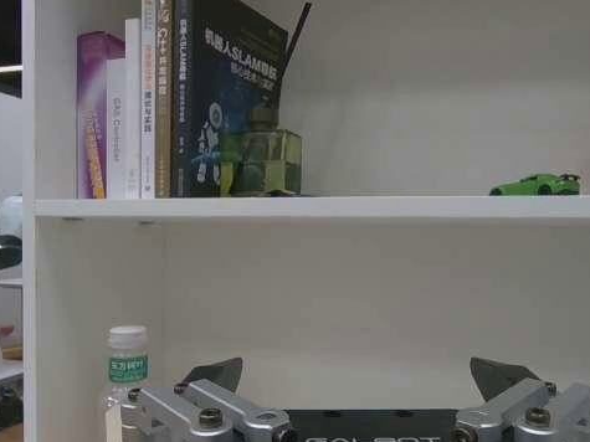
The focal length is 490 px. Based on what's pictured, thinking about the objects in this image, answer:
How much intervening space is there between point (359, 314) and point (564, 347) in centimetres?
26.4

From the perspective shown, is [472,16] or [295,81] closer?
[472,16]

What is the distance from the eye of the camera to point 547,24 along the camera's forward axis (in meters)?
0.595

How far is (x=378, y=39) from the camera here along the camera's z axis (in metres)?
0.671

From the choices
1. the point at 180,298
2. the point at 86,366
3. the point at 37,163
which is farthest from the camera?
the point at 180,298

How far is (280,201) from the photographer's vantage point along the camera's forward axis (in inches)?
18.04

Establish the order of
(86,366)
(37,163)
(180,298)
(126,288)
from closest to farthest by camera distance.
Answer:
(37,163) < (86,366) < (126,288) < (180,298)

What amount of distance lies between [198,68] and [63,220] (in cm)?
23.6

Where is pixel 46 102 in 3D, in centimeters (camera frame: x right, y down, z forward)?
(-27.7, -13.2, 57.4)

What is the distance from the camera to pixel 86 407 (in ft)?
2.012

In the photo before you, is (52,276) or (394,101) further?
(394,101)

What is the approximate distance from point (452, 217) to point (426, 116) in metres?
0.265

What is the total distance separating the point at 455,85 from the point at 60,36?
1.573ft

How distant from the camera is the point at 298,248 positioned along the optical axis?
695 millimetres

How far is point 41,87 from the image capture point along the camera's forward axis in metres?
0.568

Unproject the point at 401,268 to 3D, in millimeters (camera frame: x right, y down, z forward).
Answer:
(143, 64, 645)

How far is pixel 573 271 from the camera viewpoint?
0.574 meters

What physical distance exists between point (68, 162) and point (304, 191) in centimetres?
29.9

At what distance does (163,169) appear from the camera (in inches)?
22.11

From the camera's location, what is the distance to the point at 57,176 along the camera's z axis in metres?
0.585

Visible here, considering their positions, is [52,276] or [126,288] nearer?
[52,276]

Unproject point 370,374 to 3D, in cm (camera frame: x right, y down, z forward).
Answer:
(10.4, 21.2, 65.4)

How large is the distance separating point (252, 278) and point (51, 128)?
31.7 cm
